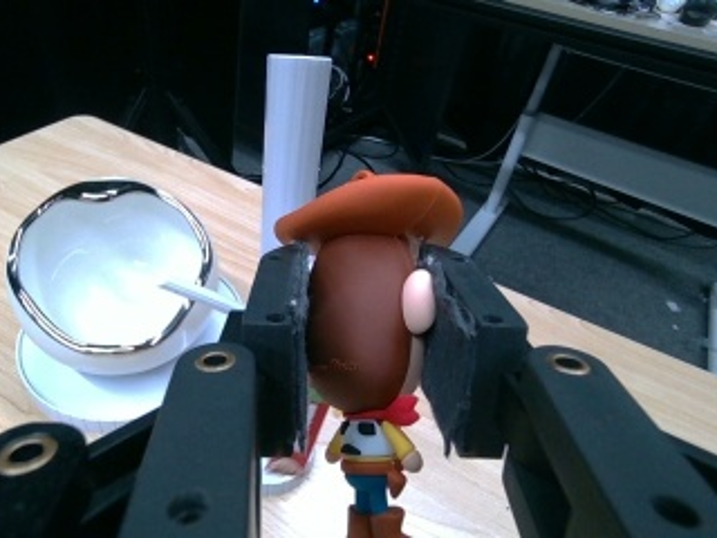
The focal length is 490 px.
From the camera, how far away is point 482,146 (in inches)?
79.29

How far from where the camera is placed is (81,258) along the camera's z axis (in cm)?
34.1

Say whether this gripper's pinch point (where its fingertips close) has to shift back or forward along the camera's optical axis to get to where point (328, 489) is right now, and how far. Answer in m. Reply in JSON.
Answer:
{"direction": "forward", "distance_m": 0.198}

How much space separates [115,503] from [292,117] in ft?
0.404

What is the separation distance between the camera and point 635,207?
6.204ft

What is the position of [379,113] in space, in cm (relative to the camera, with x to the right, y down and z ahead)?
(8.3, -64.2, 201.9)

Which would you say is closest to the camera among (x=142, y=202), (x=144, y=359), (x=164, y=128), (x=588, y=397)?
(x=588, y=397)

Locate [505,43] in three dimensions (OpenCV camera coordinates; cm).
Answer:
(51.8, -80.2, 176.9)

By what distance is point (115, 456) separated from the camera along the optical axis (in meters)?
0.064

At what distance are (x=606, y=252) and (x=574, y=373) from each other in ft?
5.955

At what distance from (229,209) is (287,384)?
46.7 cm

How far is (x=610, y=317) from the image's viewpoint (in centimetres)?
146.1

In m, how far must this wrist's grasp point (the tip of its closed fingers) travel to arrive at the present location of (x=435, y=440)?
0.269

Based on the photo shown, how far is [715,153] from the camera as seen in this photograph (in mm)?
1568

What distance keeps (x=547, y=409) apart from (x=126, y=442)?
0.186ft

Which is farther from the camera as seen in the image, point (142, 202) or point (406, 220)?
point (142, 202)

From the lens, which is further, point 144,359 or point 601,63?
point 601,63

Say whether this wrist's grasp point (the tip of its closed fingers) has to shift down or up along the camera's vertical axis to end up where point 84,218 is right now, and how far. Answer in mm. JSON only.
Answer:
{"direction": "up", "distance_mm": 41}

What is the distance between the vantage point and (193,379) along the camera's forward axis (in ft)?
0.212

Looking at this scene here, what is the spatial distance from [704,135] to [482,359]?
185.5 centimetres

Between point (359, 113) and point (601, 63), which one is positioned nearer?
point (601, 63)

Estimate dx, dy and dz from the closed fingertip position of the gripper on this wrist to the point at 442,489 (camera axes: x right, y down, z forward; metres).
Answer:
(0.054, 0.139, 0.212)

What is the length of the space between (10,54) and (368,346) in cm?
132.2

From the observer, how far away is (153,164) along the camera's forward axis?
0.562 metres

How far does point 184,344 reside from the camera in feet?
1.058

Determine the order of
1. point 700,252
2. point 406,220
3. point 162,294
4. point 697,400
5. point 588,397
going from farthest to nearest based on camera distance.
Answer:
point 700,252, point 697,400, point 162,294, point 406,220, point 588,397

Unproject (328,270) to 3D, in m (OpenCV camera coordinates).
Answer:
(-0.006, 0.000, 0.098)
